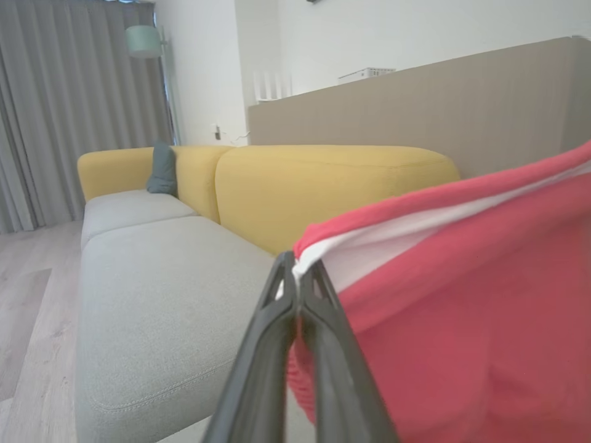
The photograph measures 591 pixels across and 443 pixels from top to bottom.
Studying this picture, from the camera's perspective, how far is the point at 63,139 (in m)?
2.92

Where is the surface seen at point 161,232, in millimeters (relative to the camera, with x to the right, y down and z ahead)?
(-554, 48, 1243)

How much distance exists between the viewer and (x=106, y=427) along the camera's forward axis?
44.5 cm

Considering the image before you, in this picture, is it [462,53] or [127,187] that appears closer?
[462,53]

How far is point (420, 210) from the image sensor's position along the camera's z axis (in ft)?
0.38

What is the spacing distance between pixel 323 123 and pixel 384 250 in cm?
120.6

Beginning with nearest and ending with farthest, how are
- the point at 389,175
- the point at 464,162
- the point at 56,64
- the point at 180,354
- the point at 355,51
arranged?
the point at 180,354 → the point at 389,175 → the point at 464,162 → the point at 355,51 → the point at 56,64

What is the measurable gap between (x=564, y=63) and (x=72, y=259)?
259.0cm

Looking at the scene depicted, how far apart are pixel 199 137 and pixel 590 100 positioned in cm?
254.6

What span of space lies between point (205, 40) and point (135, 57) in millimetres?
1210

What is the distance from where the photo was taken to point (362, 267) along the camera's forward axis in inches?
4.39

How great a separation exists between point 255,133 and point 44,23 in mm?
2570

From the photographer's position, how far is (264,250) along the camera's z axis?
1062 millimetres

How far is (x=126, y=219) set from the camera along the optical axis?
1537 millimetres

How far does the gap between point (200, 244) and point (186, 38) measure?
85.05 inches

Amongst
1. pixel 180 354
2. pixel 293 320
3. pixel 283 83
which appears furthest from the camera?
pixel 283 83

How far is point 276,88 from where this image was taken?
187.0cm

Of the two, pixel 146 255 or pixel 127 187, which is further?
pixel 127 187

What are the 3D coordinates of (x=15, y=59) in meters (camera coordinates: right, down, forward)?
(-2.489, -1.441, 2.598)

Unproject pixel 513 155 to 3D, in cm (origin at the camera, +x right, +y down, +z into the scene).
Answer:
(50.9, -15.5, 69.7)

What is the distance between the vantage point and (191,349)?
1.807ft

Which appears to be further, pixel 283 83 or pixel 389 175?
pixel 283 83

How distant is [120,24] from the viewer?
300.9 centimetres
